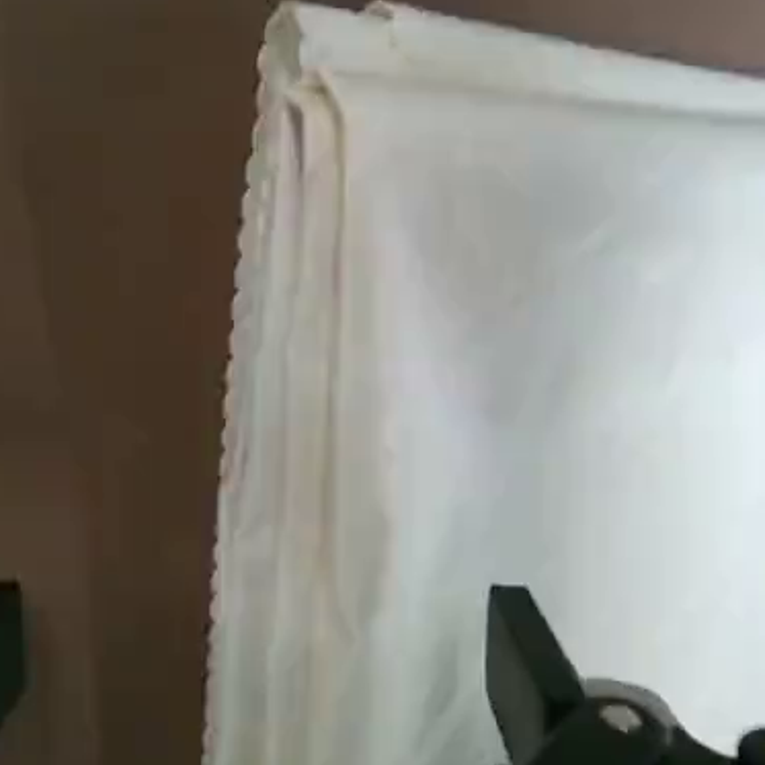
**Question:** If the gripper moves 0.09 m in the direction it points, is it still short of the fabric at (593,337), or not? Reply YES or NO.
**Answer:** NO

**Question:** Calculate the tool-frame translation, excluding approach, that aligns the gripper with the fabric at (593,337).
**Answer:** right 0.080 m, then up 0.045 m

